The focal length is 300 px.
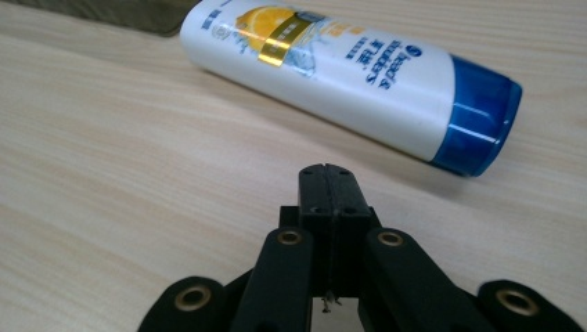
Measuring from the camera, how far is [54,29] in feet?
0.760

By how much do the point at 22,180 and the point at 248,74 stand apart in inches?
5.36

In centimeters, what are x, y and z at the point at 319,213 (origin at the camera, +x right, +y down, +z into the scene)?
(0.7, 1.2, 7.6)

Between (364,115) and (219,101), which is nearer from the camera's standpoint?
(364,115)

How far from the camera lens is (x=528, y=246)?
0.120 meters

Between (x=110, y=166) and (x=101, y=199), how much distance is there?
20mm

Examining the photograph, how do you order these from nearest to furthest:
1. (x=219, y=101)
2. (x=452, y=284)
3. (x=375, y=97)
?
(x=452, y=284) → (x=375, y=97) → (x=219, y=101)

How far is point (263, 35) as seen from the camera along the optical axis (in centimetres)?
15.2

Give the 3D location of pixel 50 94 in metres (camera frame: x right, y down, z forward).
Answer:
(-0.159, -0.047, 0.195)

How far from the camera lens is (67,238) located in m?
0.143

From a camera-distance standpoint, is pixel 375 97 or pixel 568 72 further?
pixel 568 72

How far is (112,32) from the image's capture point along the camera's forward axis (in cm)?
22.2

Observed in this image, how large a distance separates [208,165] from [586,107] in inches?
7.55

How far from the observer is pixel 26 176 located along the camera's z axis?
0.164 m

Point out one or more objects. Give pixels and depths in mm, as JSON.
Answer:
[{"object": "blue cap", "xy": [479, 116], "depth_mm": 117}, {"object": "shampoo bottle", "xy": [332, 74], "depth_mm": 137}]

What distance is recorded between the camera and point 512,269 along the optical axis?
0.383 feet

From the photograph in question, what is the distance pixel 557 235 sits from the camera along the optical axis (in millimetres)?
121

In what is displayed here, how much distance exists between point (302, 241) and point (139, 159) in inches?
4.99
